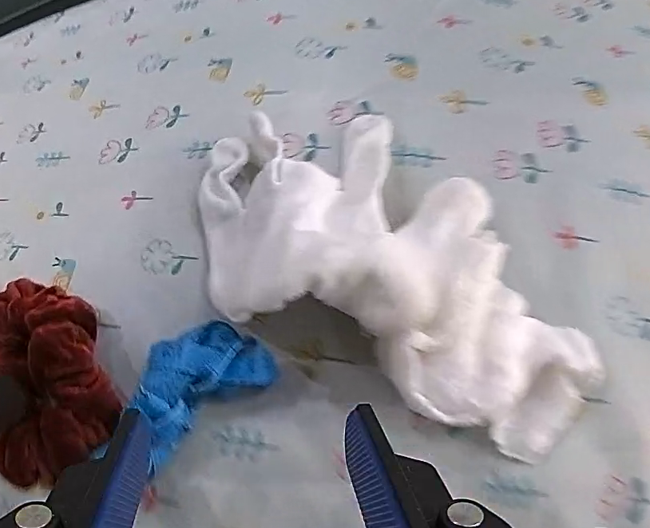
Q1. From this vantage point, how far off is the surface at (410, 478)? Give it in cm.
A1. The camera is 9.1 centimeters from the surface at (410, 478).

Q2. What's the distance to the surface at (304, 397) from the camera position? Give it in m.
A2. I'd say 0.172 meters.

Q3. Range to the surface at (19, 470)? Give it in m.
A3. Depth: 0.153 meters.

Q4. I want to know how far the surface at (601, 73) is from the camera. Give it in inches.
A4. Approximately 8.5 inches.

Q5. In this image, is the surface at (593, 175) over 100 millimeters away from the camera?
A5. Yes.

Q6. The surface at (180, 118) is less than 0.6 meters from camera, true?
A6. Yes.

